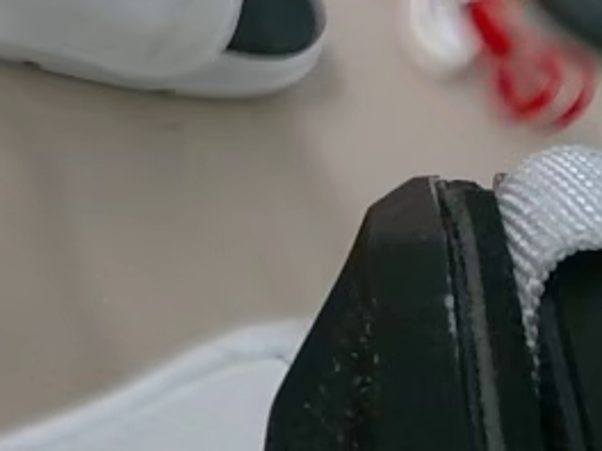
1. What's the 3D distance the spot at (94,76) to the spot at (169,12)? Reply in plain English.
My estimate is 0.033 meters.
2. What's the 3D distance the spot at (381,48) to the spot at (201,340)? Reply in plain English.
My estimate is 0.191 meters.
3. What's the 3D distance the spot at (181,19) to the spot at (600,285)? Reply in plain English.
My estimate is 0.215 meters.
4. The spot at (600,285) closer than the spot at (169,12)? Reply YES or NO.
YES.
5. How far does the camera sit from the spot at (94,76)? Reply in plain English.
Close to 0.277 meters.
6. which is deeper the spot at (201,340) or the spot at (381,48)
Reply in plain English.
The spot at (381,48).
